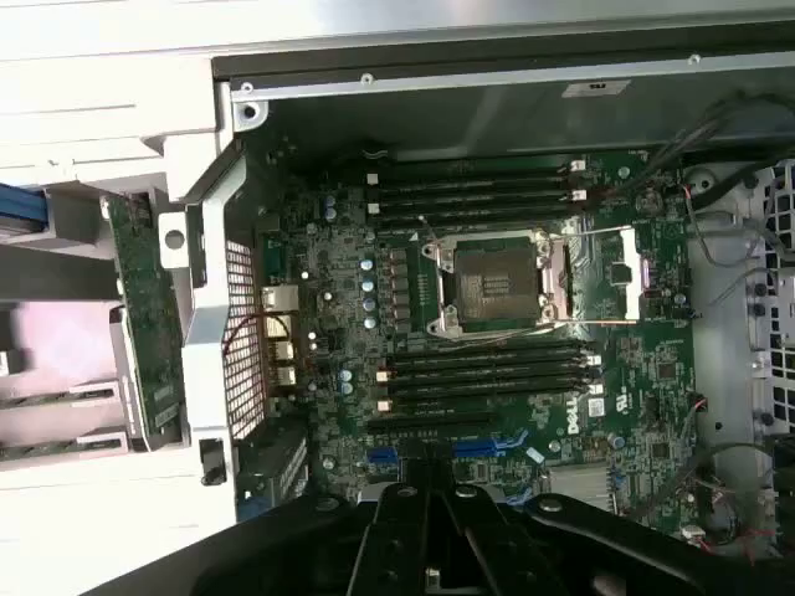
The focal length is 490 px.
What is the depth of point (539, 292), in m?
0.352
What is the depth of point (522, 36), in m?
0.203
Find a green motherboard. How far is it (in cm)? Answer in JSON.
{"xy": [435, 334], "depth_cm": 35.3}
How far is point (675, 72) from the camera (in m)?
0.208
